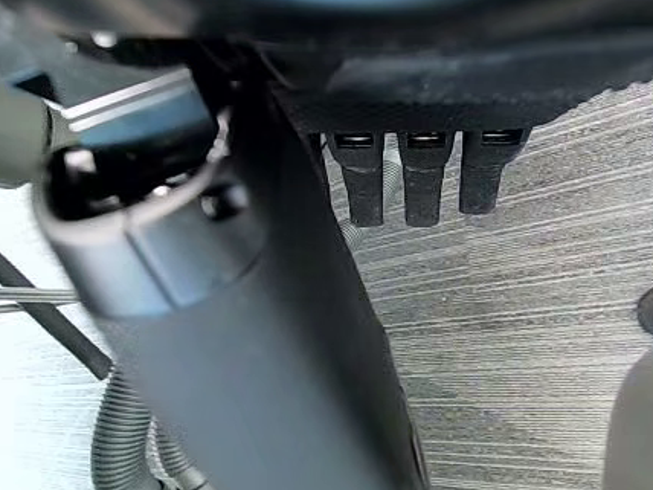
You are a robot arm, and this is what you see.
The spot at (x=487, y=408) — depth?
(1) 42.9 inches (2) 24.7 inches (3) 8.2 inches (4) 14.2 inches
2
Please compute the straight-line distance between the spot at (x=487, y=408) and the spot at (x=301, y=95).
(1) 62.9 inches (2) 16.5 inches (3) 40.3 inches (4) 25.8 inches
4
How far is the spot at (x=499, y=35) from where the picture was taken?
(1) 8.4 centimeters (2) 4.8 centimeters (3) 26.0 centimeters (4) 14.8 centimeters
2
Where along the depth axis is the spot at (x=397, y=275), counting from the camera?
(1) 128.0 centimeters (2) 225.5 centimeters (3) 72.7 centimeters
3
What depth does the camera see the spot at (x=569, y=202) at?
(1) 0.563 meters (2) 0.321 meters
1
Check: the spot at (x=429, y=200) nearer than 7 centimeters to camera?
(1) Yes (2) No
2
